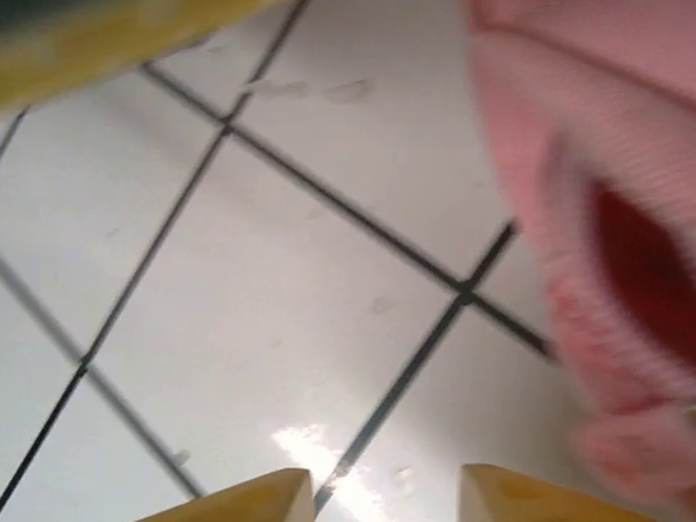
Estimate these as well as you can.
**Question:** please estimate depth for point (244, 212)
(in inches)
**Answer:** 7.1in

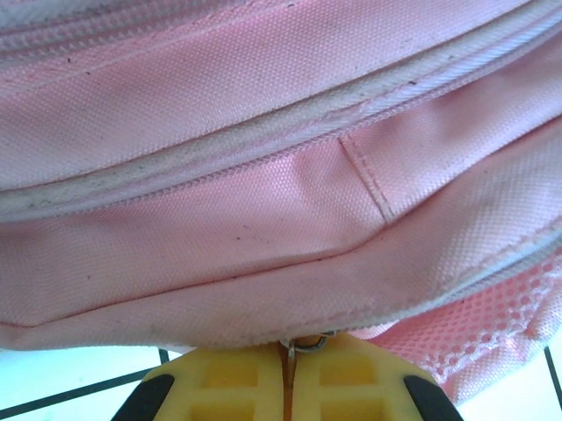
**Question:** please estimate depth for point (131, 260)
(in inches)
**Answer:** 3.2in

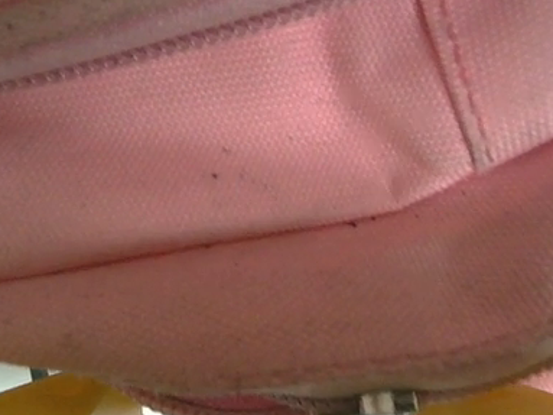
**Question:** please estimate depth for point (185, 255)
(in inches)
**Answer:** 3.1in

